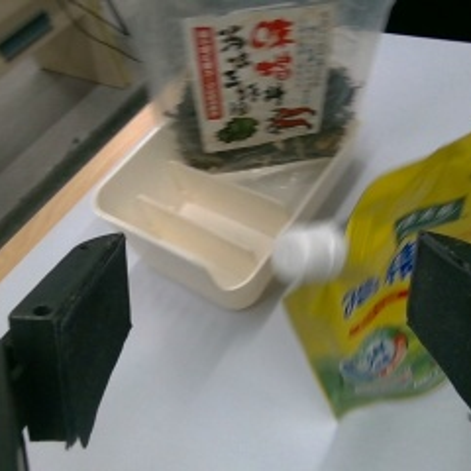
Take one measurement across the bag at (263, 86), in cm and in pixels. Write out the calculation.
Physical size ≈ 17.0 cm
Edges: (150, 86), (362, 86)
Size in pixels = 362 - 150 = 212 px
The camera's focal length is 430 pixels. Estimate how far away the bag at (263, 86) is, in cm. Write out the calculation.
Depth = focal length * physical size / size in pixels = 430 * 17.0 / 212 = 34.5 cm
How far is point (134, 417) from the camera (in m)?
0.325
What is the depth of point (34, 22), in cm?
136.6
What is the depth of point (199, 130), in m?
0.349
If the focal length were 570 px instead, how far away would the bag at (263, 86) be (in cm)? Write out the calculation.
Depth = focal length * physical size / size in pixels = 570 * 17.0 / 212 = 45.7 cm
